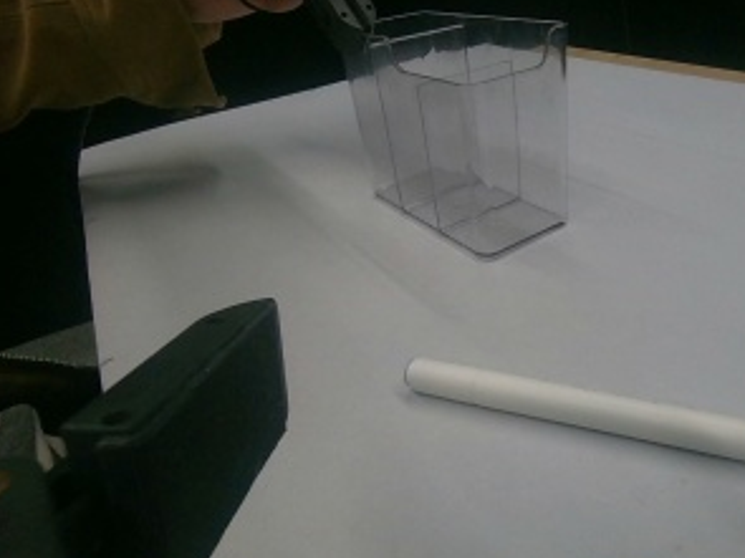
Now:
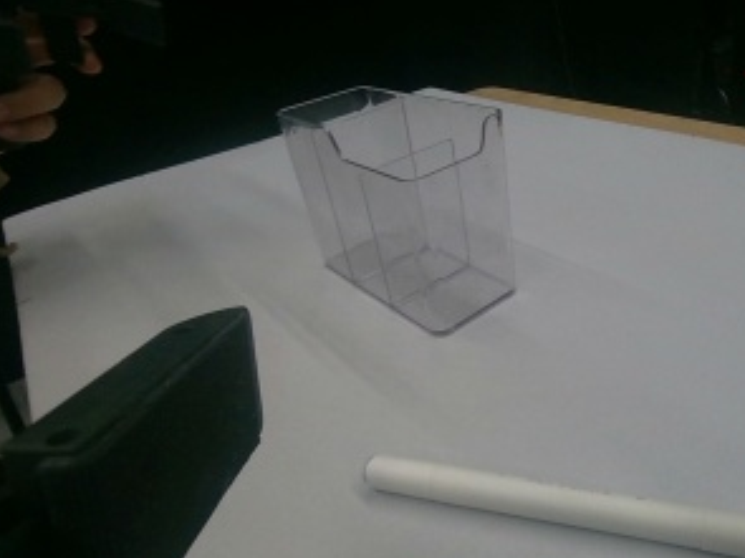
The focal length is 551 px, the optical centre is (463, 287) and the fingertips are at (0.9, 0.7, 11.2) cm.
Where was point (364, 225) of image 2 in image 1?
[420, 150]
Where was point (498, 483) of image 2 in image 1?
[541, 387]
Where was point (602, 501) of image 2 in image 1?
[648, 409]
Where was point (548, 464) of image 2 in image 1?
[592, 378]
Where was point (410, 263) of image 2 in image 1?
[462, 194]
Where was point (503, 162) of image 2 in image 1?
[564, 82]
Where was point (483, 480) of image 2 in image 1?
[526, 385]
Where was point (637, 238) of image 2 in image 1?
[698, 179]
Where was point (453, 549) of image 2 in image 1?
[492, 449]
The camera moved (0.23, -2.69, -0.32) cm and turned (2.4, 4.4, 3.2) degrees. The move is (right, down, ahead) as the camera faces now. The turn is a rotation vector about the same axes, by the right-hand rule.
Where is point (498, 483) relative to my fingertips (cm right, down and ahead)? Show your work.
Same point in image 1: (541, 387)
Lens distortion: small
Without the rotation = (541, 387) rotated by (-2.4, -4.4, -3.2) degrees = (505, 407)
Disparity in y = 407 - 483 = -76 px
Pixels from centre = 407 - 287 = 120 px
Depth = (focal length * move down - pixels from centre * move ahead) / disparity = (551 * (-2.69) - 120 * (-0.32)) / (-76) = (-1482.19 - (-38.4)) / (-76) = -1443.79 / (-76) = 19.0 cm
Right of the camera = (x - centre x) * depth / focal length = (498 - 463) * 19.0 / 551 = 1.2 cm
Down from the camera = (y - centre y) * depth / focal length = (483 - 287) * 19.0 / 551 = 6.8 cm
Offset = (right, down, depth) - fingertips = (1.2, 6.8, 19.0) - (0.9, 0.7, 11.2) = (0.3, 6.1, 7.8) cm
Is that point where the fingertips would close? no
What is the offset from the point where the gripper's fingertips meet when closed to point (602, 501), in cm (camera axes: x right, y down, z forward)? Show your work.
Same point in image 1: (648, 409)
Lens distortion: small
Without the rotation = (648, 409) rotated by (-2.4, -4.4, -3.2) degrees = (611, 421)
Disparity in y = 421 - 501 = -80 px
Pixels from centre = 421 - 287 = 134 px
Depth = (focal length * move down - pixels from centre * move ahead) / disparity = (551 * (-2.69) - 134 * (-0.32)) / (-80) = (-1482.19 - (-42.88)) / (-80) = -1439.31 / (-80) = 18.0 cm
Right of the camera = (x - centre x) * depth / focal length = (602 - 463) * 18.0 / 551 = 4.5 cm
Down from the camera = (y - centre y) * depth / focal length = (501 - 287) * 18.0 / 551 = 7.0 cm
Offset = (right, down, depth) - fingertips = (4.5, 7.0, 18.0) - (0.9, 0.7, 11.2) = (3.6, 6.3, 6.8) cm
Is that point where the fingertips would close? no
